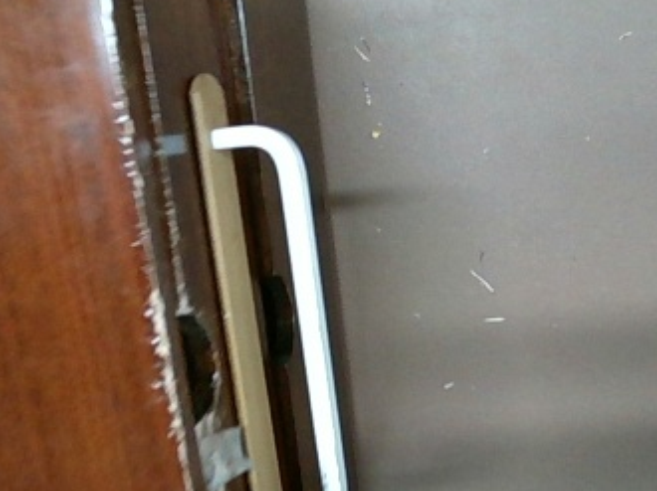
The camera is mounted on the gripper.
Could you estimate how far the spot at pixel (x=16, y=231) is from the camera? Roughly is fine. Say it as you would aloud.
Twenty-five centimetres

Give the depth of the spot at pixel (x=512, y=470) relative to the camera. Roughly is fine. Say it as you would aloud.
Forty-four centimetres

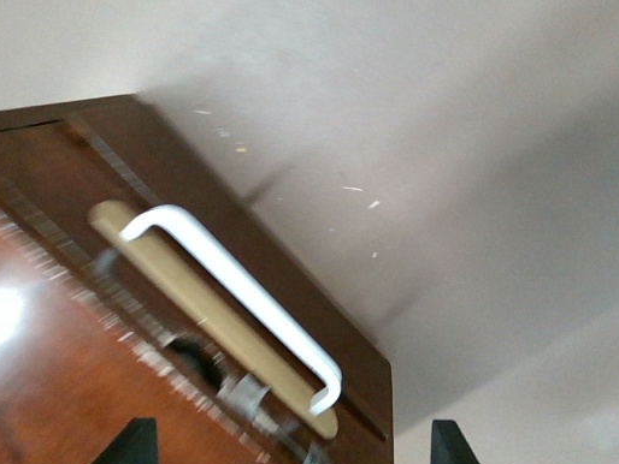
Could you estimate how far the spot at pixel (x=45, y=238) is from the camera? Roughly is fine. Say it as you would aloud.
Twenty-three centimetres

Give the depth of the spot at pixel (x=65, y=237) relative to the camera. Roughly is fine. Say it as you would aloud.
Twenty-four centimetres

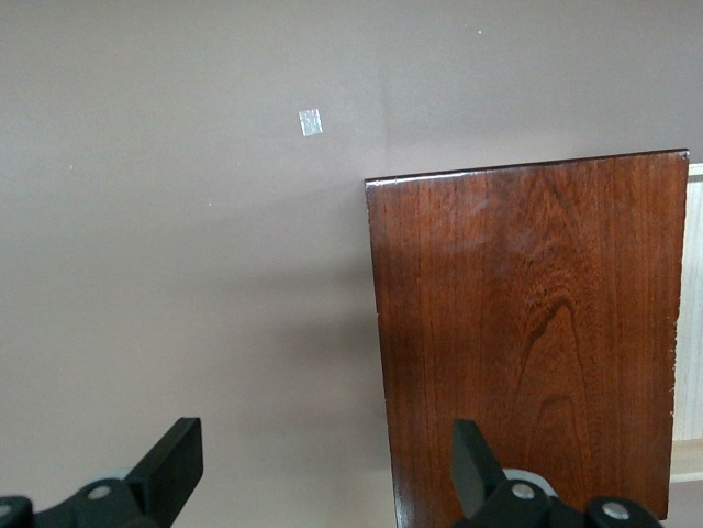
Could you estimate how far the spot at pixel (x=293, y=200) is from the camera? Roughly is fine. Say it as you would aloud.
Fifty-five centimetres

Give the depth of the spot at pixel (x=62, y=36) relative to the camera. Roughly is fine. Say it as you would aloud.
Fifty-one centimetres

